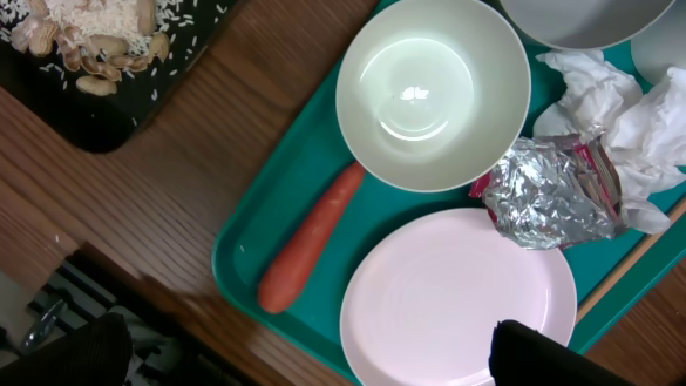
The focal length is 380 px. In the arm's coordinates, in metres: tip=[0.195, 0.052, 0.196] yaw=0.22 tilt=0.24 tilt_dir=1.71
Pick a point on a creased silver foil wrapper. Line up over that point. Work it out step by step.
Creased silver foil wrapper: pixel (551, 194)
Going straight down, the gripper lands at: (306, 186)
Gap right in the picture ~ 0.162 m
Gap up in the picture ~ 0.005 m, ignoring height (the point only appears below the landing spot because of the viewpoint)
Picture right, in the arm's axes = (cos(yaw), sin(yaw)) = (cos(0.22), sin(0.22)) = (0.976, 0.218)
Picture up, in the arm's axes = (-sin(yaw), cos(yaw)) = (-0.218, 0.976)
Move = gap right * picture right + gap up * picture up = 0.162 * (0.976, 0.218) + 0.005 * (-0.218, 0.976) = (0.157, 0.040) m
New position = tip + move = (0.195, 0.052) + (0.157, 0.040) = (0.352, 0.092) m
Length of the move = sqrt(0.157**2 + 0.040**2) = 0.162 m
Lined up before the move (within 0.02 m)? 0.162 >= 0.02, so no
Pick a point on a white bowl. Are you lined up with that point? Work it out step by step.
White bowl: pixel (434, 80)
Going straight down, the gripper lands at: (306, 186)
Gap right in the picture ~ 0.091 m
Gap up in the picture ~ 0.079 m
Picture right, in the arm's axes = (cos(yaw), sin(yaw)) = (cos(0.22), sin(0.22)) = (0.976, 0.218)
Picture up, in the arm's axes = (-sin(yaw), cos(yaw)) = (-0.218, 0.976)
Move = gap right * picture right + gap up * picture up = 0.091 * (0.976, 0.218) + 0.079 * (-0.218, 0.976) = (0.072, 0.097) m
New position = tip + move = (0.195, 0.052) + (0.072, 0.097) = (0.267, 0.149) m
Length of the move = sqrt(0.072**2 + 0.097**2) = 0.121 m
Lined up (within 0.02 m)? 0.121 >= 0.02, so no
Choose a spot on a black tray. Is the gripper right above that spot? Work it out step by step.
Black tray: pixel (97, 122)
Going straight down, the gripper lands at: (306, 186)
Gap right in the picture ~ -0.154 m
Gap up in the picture ~ 0.047 m
Picture right, in the arm's axes = (cos(yaw), sin(yaw)) = (cos(0.22), sin(0.22)) = (0.976, 0.218)
Picture up, in the arm's axes = (-sin(yaw), cos(yaw)) = (-0.218, 0.976)
Move = gap right * picture right + gap up * picture up = -0.154 * (0.976, 0.218) + 0.047 * (-0.218, 0.976) = (-0.161, 0.012) m
New position = tip + move = (0.195, 0.052) + (-0.161, 0.012) = (0.034, 0.064) m
Length of the move = sqrt((-0.161)**2 + 0.012**2) = 0.161 m
Lined up (within 0.02 m)? 0.161 >= 0.02, so no
